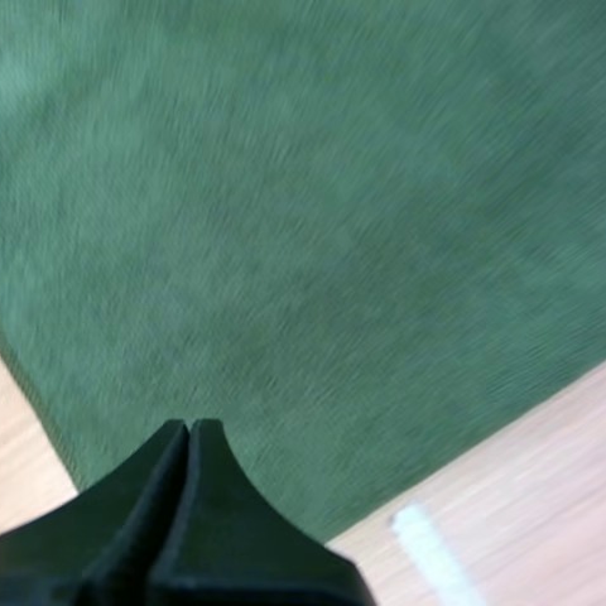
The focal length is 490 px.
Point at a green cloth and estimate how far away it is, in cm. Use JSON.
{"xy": [340, 227], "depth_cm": 14.3}
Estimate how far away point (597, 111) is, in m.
0.13
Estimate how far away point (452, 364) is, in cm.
13.9
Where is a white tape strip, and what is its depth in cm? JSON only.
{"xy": [422, 542], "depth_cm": 14.3}
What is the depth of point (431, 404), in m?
0.14
